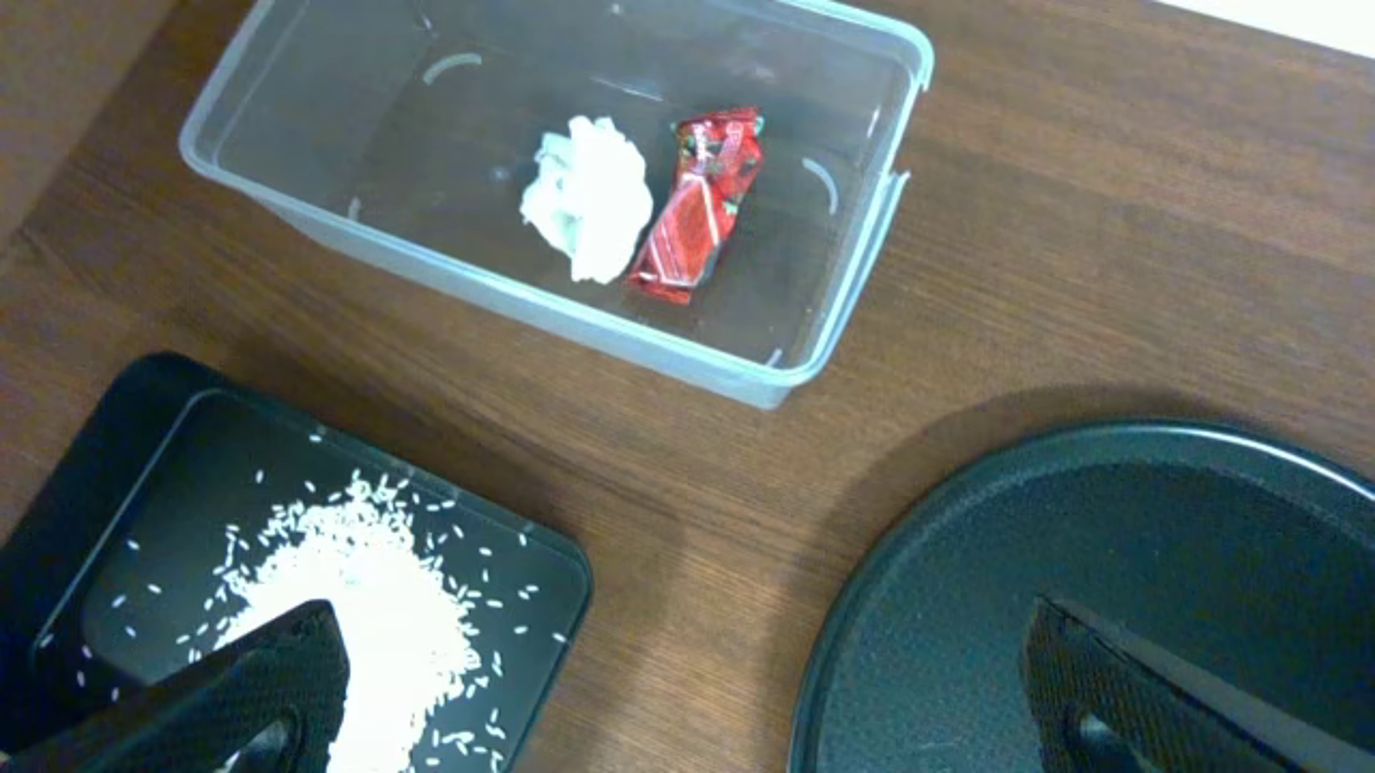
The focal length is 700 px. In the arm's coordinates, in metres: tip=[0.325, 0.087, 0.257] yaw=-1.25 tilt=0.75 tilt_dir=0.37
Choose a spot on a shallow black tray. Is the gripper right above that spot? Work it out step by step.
Shallow black tray: at (1187, 524)
Going straight down, the gripper lands at: (707, 611)
Error right in the image ≈ 0.243 m
Error up in the image ≈ 0.043 m
Image right, in the arm's axes = (cos(yaw), sin(yaw)) = (cos(-1.25), sin(-1.25)) = (0.315, -0.949)
Image up, in the arm's axes = (-sin(yaw), cos(yaw)) = (0.949, 0.315)
Move = error right * image right + error up * image up = 0.243 * (0.315, -0.949) + 0.043 * (0.949, 0.315) = (0.117, -0.217) m
New position = tip + move = (0.325, 0.087) + (0.117, -0.217) = (0.442, -0.130) m
Length of the move = sqrt(0.117^2 + (-0.217)^2) = 0.247 m
Lined up (within 0.02 m)? 0.247 >= 0.02, so no
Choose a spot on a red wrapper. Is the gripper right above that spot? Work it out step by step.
Red wrapper: at (718, 138)
Going straight down, the gripper lands at: (707, 611)
Error right in the image ≈ 0.008 m
Error up in the image ≈ 0.255 m
Image right, in the arm's axes = (cos(yaw), sin(yaw)) = (cos(-1.25), sin(-1.25)) = (0.315, -0.949)
Image up, in the arm's axes = (-sin(yaw), cos(yaw)) = (0.949, 0.315)
Move = error right * image right + error up * image up = 0.008 * (0.315, -0.949) + 0.255 * (0.949, 0.315) = (0.245, 0.073) m
New position = tip + move = (0.325, 0.087) + (0.245, 0.073) = (0.570, 0.160) m
Length of the move = sqrt(0.245^2 + 0.073^2) = 0.256 m
Lined up (within 0.02 m)? 0.256 >= 0.02, so no
